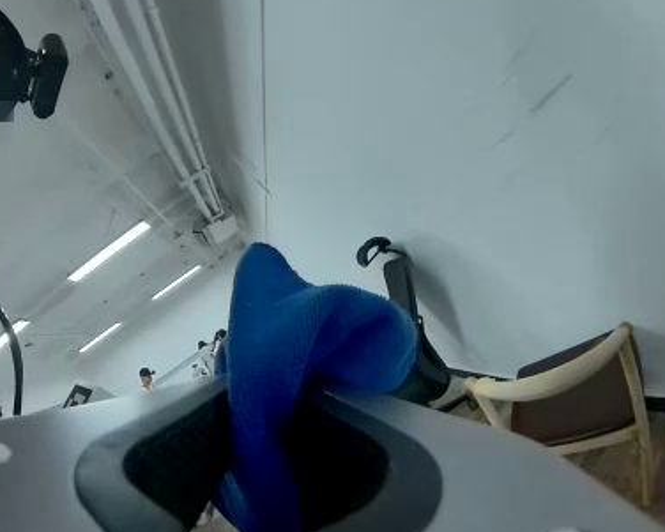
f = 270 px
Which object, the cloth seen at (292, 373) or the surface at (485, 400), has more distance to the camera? The surface at (485, 400)
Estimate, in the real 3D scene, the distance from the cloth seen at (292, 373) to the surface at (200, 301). ~21.9 ft
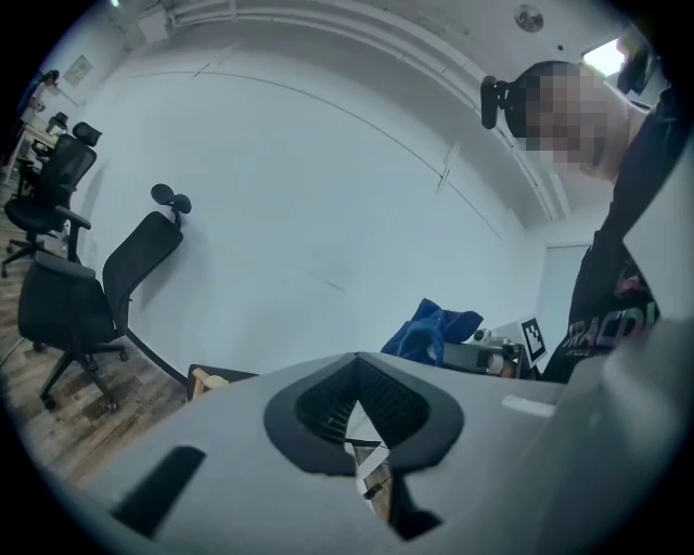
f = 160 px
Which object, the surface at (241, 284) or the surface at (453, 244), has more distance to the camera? The surface at (453, 244)
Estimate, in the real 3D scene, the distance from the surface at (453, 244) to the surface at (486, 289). ~1.7 ft
